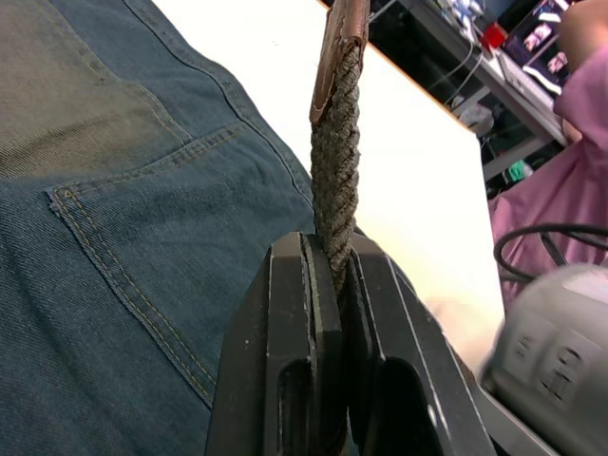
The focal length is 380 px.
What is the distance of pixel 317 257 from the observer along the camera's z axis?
7.4 centimetres

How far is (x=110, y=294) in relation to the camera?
6.83 inches

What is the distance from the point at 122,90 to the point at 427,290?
28.0cm

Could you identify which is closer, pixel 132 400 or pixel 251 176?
pixel 132 400

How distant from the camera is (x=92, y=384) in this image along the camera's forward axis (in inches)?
5.99

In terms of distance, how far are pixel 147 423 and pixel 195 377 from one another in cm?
2.7

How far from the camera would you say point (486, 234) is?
45.8 centimetres

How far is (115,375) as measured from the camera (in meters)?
0.158

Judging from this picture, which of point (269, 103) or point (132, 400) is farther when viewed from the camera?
point (269, 103)

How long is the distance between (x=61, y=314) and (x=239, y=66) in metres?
0.252

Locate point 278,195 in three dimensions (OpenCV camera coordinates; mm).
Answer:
(-16, -23, 271)

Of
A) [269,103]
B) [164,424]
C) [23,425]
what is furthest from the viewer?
[269,103]

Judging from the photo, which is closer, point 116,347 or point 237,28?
point 116,347

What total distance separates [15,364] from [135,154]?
12.0 centimetres

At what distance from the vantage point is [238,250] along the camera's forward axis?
229 mm

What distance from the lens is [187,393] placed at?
17.2 cm

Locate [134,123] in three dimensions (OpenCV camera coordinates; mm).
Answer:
(-101, -63, 225)

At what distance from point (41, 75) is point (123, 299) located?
0.139 m

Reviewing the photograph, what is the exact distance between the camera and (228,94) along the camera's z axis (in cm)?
28.6

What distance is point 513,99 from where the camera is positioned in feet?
3.352

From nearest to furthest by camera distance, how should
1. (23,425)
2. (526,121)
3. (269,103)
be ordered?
1. (23,425)
2. (269,103)
3. (526,121)

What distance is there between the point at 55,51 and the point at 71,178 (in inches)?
3.75

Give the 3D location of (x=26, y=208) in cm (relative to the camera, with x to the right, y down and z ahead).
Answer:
(-12.4, -0.9, 16.7)
